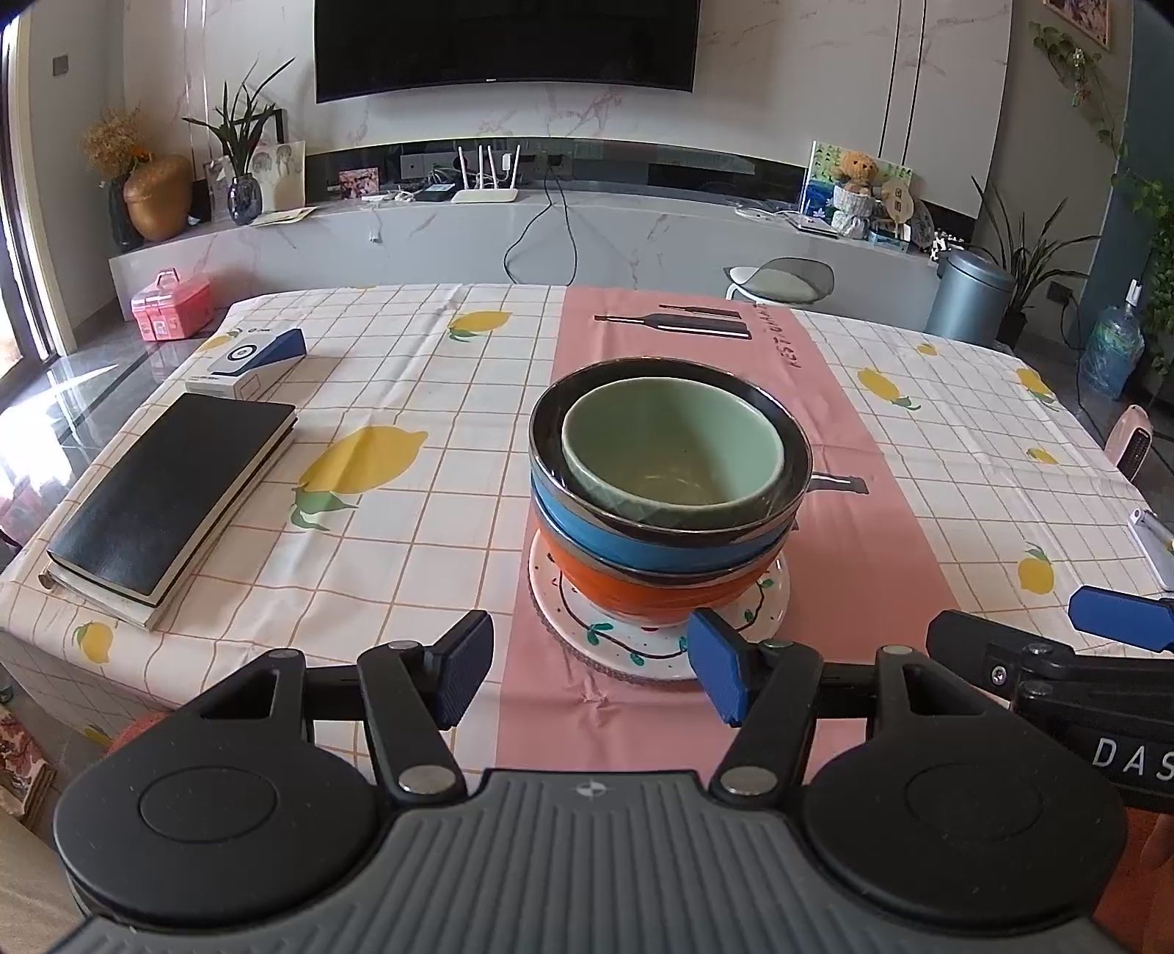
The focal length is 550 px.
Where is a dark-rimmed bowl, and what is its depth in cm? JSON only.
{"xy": [547, 418], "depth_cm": 23.6}
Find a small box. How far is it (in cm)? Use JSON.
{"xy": [246, 359], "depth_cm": 43.1}
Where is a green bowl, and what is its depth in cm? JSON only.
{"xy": [672, 448], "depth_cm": 26.9}
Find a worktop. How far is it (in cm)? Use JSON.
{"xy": [412, 381], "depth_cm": 46.0}
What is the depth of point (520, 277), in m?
1.550
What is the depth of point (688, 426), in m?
0.267
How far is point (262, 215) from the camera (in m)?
1.462
